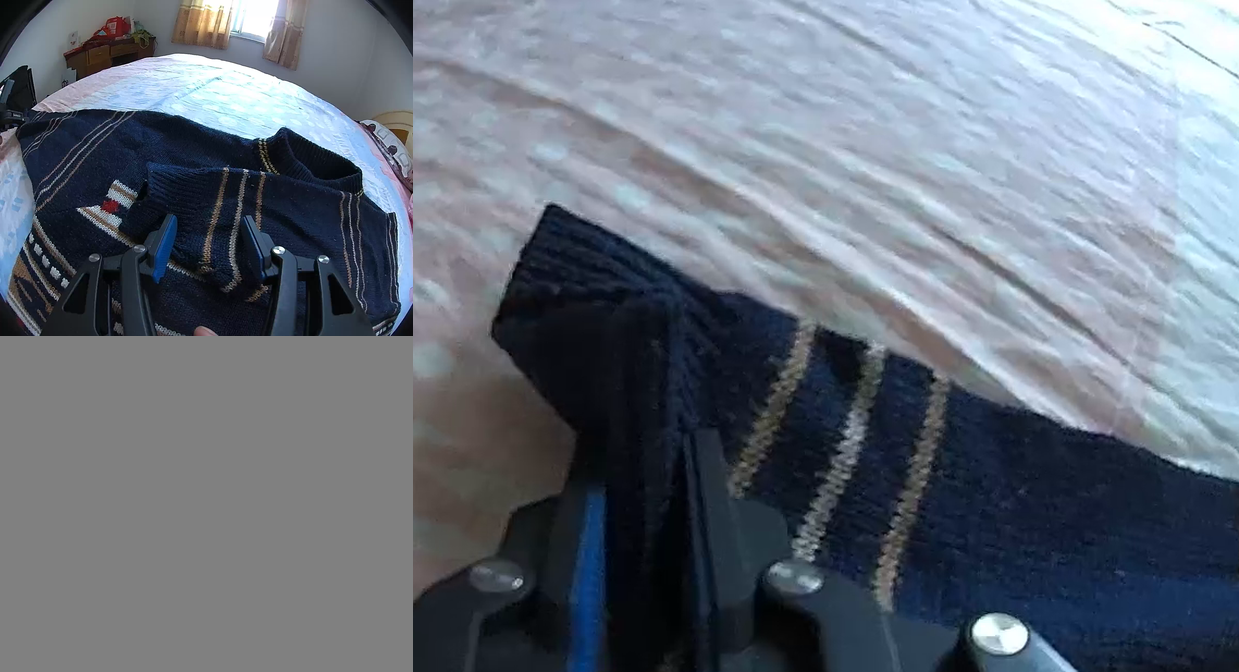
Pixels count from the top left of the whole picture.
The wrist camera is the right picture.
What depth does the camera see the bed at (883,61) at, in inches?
The depth is 10.0 in.
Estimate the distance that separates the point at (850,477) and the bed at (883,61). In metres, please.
Around 0.179 m.
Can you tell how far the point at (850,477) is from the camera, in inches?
5.5 in from the camera.
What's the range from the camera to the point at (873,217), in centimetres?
About 19.0 cm from the camera.
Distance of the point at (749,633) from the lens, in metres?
Roughly 0.074 m.
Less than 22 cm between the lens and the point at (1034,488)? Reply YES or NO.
YES.
